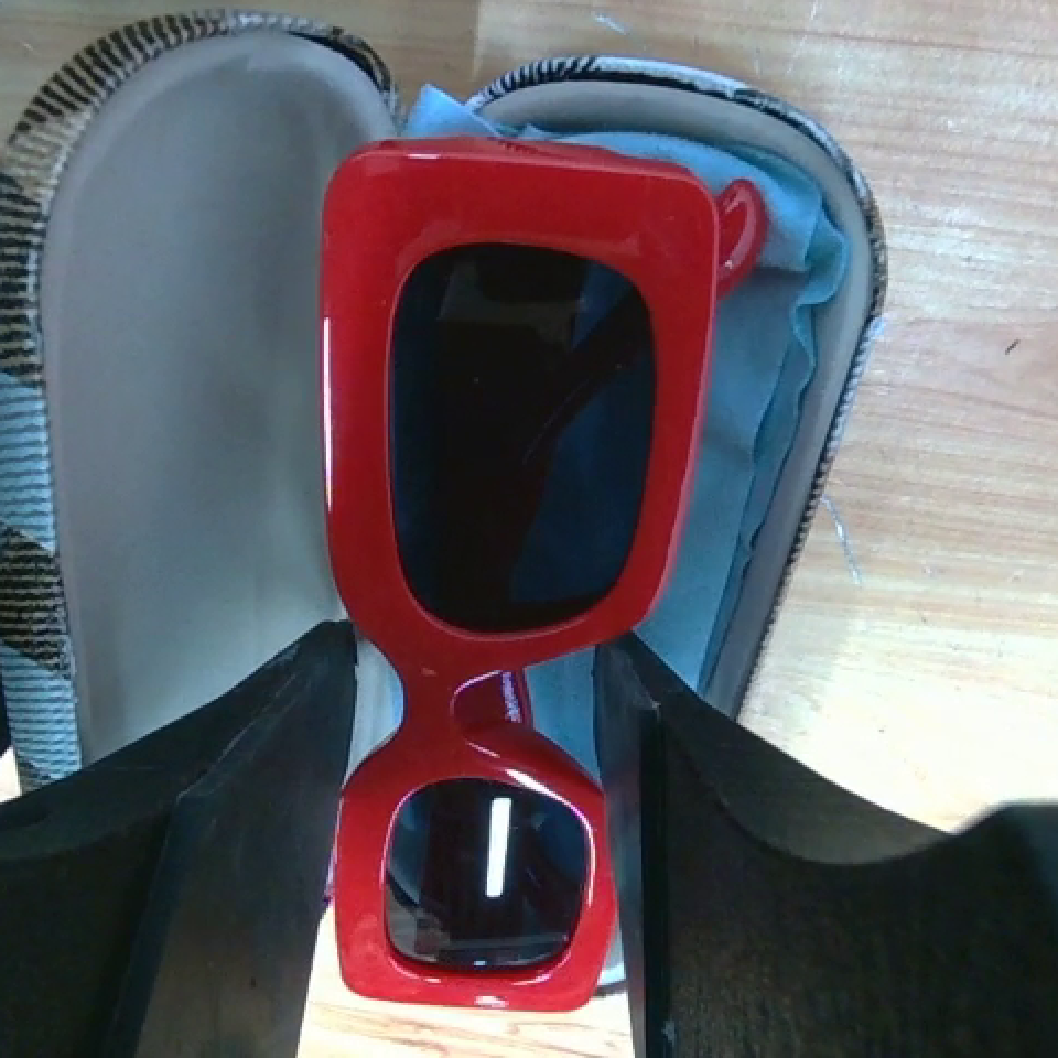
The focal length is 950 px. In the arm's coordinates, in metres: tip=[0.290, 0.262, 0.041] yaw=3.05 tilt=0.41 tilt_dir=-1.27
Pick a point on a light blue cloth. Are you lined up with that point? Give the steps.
Light blue cloth: pixel (761, 329)
Going straight down, the gripper lands at: (471, 647)
Gap right in the picture ≈ 0.038 m
Gap up in the picture ≈ 0.054 m
Picture right, in the arm's axes = (cos(yaw), sin(yaw)) = (cos(3.05), sin(3.05)) = (-0.996, 0.091)
Picture up, in the arm's axes = (-sin(yaw), cos(yaw)) = (-0.091, -0.996)
Move = gap right × picture right + gap up × picture up = 0.038 × (-0.996, 0.091) + 0.054 × (-0.091, -0.996) = (-0.043, -0.050) m
New position = tip + move = (0.290, 0.262) + (-0.043, -0.050) = (0.247, 0.212) m
Distance to move = √((-0.043)² + (-0.050)²) = 0.066 m
Lined up (within 0.02 m)? 0.066 ≥ 0.02, so no
